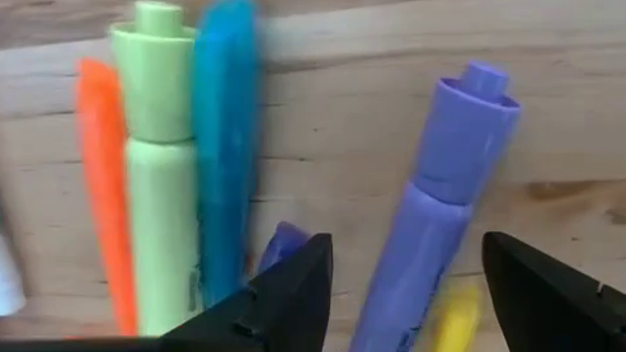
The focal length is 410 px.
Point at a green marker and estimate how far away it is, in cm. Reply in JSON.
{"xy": [153, 40], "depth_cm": 8.4}
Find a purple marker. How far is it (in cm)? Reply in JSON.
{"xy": [474, 116], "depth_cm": 8.5}
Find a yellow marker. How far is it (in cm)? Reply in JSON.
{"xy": [462, 306], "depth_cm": 11.8}
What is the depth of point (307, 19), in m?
0.093
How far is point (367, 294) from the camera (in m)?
0.111
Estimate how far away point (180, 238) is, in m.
0.104
